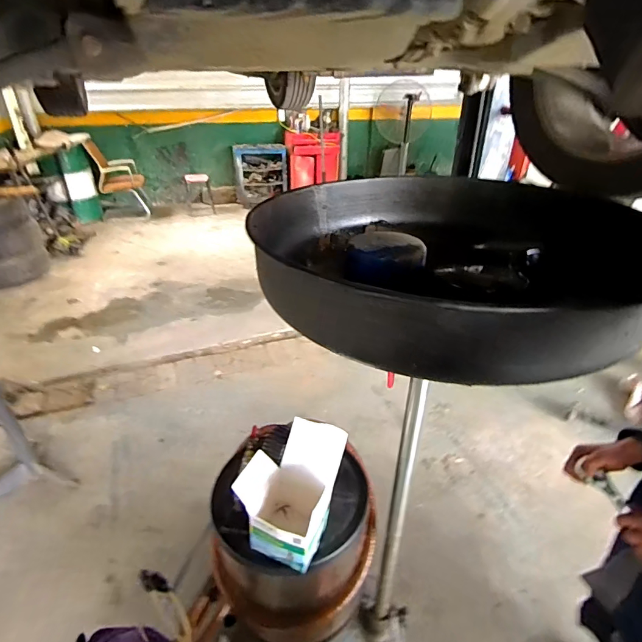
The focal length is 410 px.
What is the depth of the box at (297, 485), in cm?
57.5
